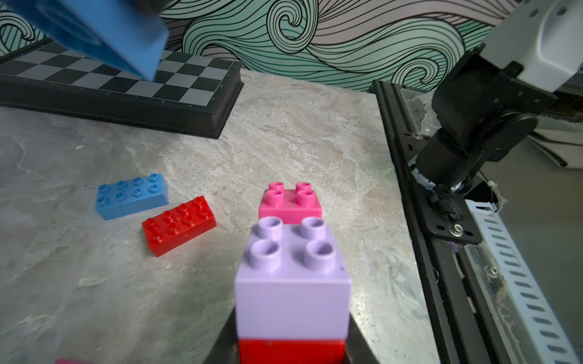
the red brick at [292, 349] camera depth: 6 centimeters
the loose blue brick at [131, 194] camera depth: 22 centimeters
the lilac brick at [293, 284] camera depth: 5 centimeters
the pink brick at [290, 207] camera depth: 9 centimeters
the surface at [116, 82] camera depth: 31 centimeters
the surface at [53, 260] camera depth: 19 centimeters
